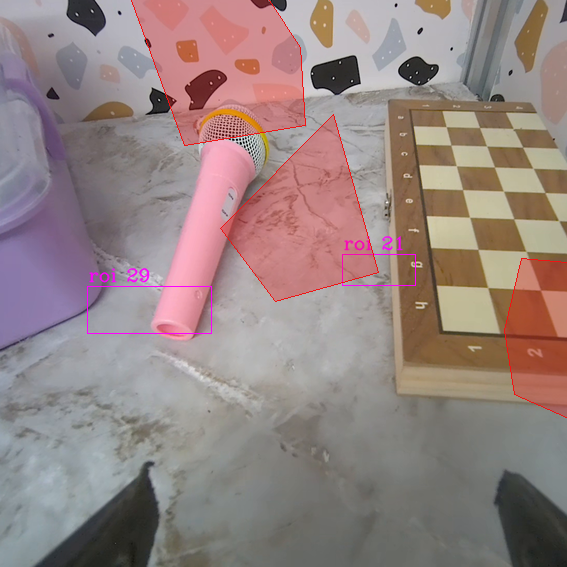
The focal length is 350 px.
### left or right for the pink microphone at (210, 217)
left

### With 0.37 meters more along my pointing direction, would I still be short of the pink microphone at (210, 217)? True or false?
false

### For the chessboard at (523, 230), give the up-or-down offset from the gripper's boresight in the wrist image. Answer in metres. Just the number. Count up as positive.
0.03

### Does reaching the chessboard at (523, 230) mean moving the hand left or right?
right

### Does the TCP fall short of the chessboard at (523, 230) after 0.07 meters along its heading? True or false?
true

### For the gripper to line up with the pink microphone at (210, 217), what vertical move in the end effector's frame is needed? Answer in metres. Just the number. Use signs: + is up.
0.03

